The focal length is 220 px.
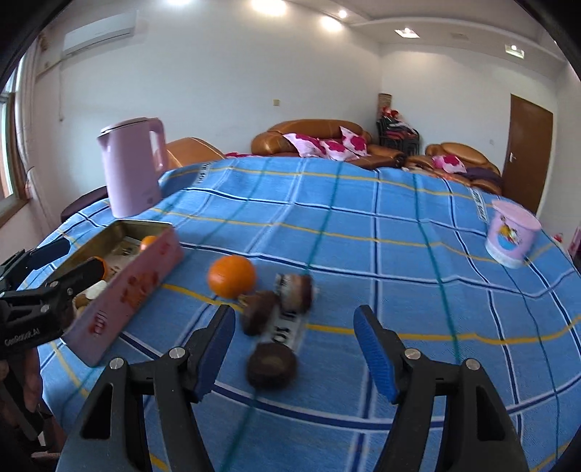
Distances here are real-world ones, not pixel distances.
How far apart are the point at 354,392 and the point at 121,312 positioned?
0.730 feet

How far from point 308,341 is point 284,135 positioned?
2.526 m

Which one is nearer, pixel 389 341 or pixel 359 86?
pixel 389 341

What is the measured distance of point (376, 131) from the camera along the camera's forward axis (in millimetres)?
3647

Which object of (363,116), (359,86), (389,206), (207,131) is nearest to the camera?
(389,206)

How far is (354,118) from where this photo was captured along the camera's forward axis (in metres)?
3.222

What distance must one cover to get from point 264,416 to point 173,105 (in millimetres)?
2466

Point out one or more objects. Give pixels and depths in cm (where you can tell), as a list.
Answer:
- blue checked cloth [362, 232]: 31.0 cm
- pink kettle [130, 167]: 35.3 cm
- pink cup [511, 236]
- paper strip [287, 327]: 18.4 cm

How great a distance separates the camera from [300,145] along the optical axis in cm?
217.1

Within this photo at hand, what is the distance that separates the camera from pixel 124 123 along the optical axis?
11.78 inches

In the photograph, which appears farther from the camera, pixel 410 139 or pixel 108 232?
pixel 410 139

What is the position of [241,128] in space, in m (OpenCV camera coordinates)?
(-0.592, -1.400, 2.247)

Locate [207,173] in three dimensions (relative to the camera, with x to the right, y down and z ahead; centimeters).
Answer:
(-19.7, -17.8, 46.7)

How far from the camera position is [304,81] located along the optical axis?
2.393 meters

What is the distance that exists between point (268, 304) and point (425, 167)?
3.293 metres

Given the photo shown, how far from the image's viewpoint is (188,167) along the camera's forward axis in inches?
19.53

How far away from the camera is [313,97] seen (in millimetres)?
2604

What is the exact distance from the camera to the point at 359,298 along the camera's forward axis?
0.207 metres
